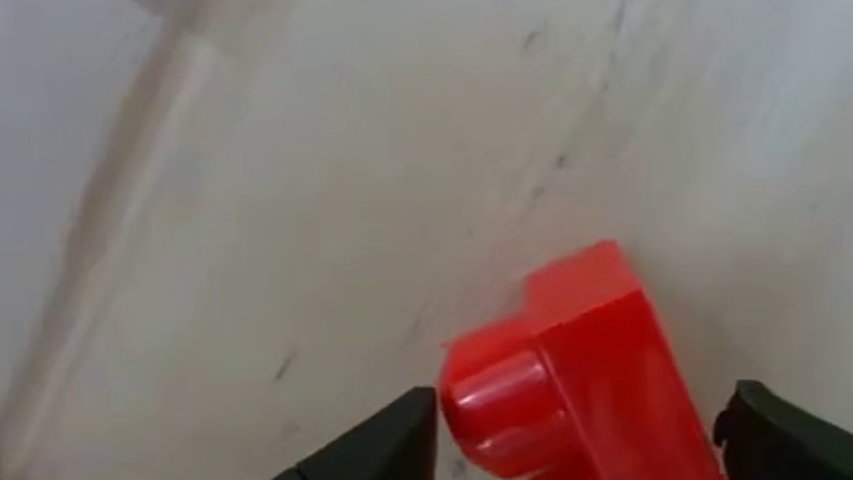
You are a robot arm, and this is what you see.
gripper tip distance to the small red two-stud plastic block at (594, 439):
1.2 centimeters.
